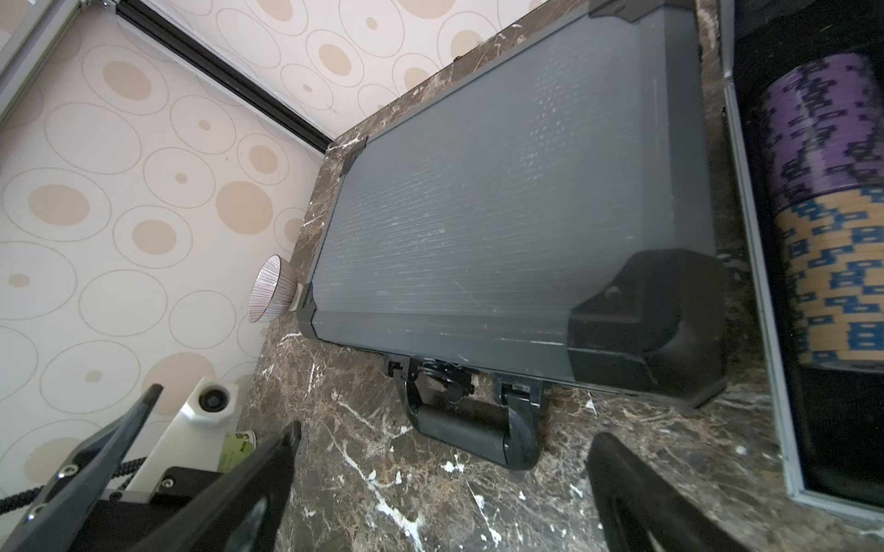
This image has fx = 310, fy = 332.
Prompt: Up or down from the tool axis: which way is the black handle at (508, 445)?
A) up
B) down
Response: B

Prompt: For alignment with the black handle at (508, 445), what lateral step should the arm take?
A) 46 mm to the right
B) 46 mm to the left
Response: A

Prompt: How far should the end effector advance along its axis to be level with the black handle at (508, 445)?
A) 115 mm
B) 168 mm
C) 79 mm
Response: C

